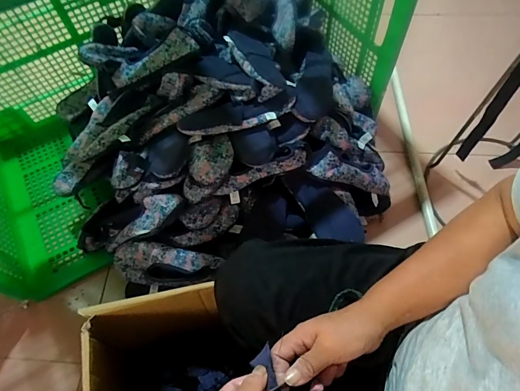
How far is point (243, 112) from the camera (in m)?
0.784
